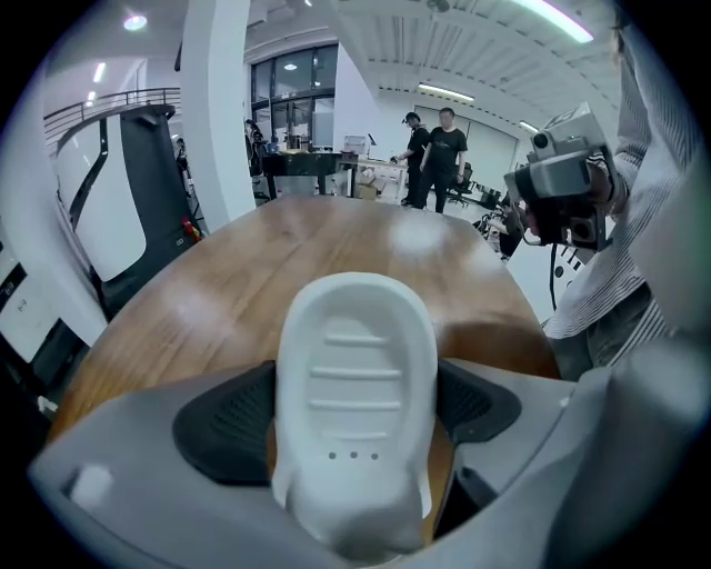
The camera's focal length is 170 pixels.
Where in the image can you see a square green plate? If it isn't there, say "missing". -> missing
